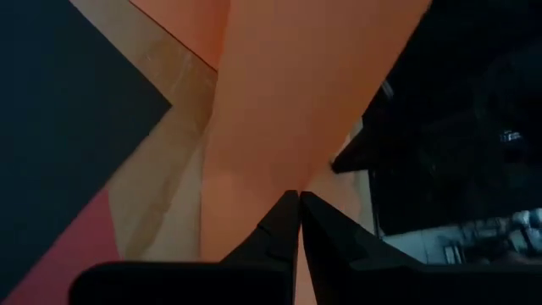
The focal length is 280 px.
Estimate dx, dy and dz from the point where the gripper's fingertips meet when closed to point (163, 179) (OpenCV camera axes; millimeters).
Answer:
(-60, -8, 13)

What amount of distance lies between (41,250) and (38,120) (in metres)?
0.043

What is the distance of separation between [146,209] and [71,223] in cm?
2.7

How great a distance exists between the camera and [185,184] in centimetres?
13.4

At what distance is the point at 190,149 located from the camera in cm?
14.2

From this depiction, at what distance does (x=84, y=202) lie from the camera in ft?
0.313

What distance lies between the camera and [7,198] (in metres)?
0.080

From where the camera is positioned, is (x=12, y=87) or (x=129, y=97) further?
(x=129, y=97)

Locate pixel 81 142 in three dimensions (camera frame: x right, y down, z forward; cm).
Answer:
(-7.1, -0.5, 10.0)

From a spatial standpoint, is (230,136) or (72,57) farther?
(230,136)

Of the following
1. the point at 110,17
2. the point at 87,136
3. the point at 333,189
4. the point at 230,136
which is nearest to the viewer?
the point at 87,136

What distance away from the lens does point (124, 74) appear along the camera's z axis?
124 millimetres

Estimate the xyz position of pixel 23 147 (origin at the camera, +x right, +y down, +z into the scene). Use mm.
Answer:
(-80, -2, 87)

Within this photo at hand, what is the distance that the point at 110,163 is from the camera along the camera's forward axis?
0.107 m

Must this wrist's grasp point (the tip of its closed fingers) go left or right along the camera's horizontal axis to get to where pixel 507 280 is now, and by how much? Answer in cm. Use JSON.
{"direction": "right", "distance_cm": 2.0}

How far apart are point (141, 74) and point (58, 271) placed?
88 mm

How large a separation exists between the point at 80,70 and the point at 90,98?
0.012 meters

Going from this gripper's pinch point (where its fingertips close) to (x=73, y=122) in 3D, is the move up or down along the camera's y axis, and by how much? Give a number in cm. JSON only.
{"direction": "up", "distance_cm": 3.1}

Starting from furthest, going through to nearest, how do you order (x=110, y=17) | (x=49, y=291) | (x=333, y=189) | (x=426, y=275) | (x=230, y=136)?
(x=333, y=189), (x=230, y=136), (x=110, y=17), (x=49, y=291), (x=426, y=275)

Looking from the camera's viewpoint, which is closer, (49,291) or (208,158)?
(49,291)

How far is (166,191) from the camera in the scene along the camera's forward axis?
0.123 m

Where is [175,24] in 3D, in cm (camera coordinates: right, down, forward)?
(-5.8, -7.8, 16.2)

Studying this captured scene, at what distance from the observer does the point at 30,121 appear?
90 millimetres

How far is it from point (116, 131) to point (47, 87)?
2.6 cm

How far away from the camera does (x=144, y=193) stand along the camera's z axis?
11.4cm

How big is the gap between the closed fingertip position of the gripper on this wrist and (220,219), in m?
0.055

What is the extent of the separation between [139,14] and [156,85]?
0.042 m
